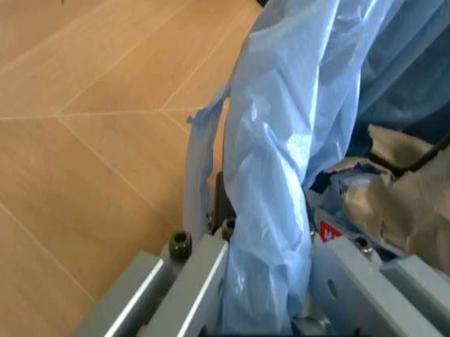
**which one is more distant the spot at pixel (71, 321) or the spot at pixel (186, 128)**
spot at pixel (186, 128)

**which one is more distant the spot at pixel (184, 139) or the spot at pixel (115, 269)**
spot at pixel (184, 139)

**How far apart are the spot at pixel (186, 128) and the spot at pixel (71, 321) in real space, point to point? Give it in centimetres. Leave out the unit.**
31.6

